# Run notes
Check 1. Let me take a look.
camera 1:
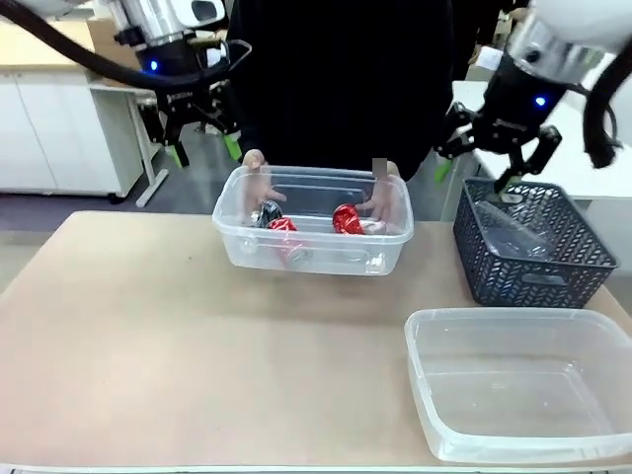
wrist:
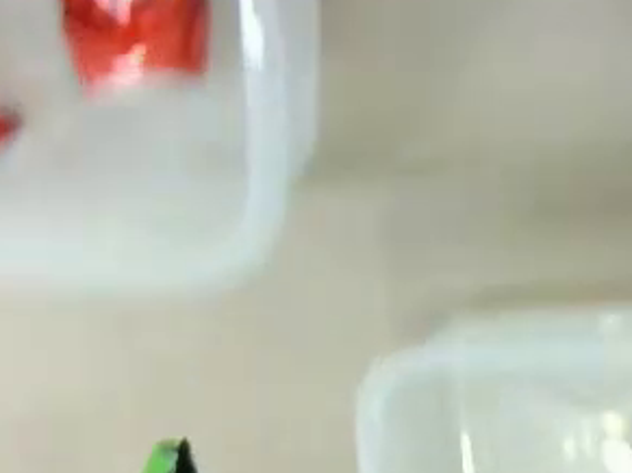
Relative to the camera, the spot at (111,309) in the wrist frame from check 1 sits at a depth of 51.0 centimeters.
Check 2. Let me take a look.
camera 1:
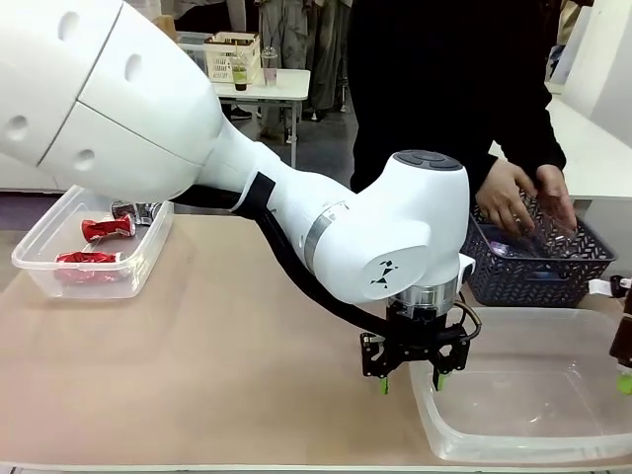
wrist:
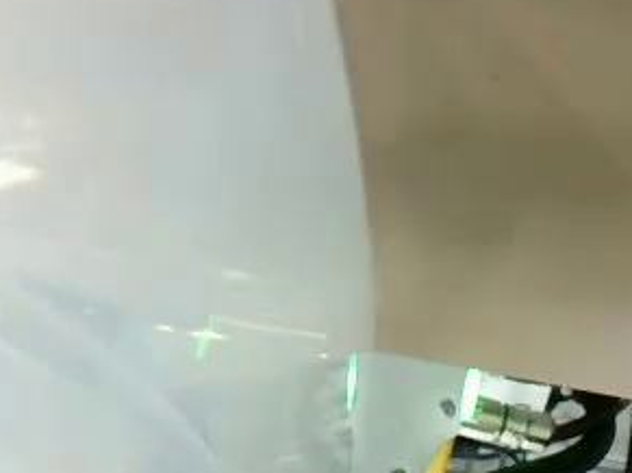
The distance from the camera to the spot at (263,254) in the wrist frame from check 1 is 46.1 centimeters.
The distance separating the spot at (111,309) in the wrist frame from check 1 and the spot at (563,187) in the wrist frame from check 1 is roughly 29.7 centimeters.
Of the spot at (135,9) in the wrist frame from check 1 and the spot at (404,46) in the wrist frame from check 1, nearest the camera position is the spot at (135,9) in the wrist frame from check 1.
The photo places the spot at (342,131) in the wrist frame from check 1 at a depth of 42.5 centimeters.
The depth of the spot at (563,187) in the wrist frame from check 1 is 39.3 centimeters.
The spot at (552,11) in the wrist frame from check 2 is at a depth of 12.1 centimeters.
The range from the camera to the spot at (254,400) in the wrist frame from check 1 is 49.3 centimeters.
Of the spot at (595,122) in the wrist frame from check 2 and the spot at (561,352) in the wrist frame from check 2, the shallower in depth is the spot at (595,122) in the wrist frame from check 2.
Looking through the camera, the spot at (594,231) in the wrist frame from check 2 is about 16.2 centimeters away.
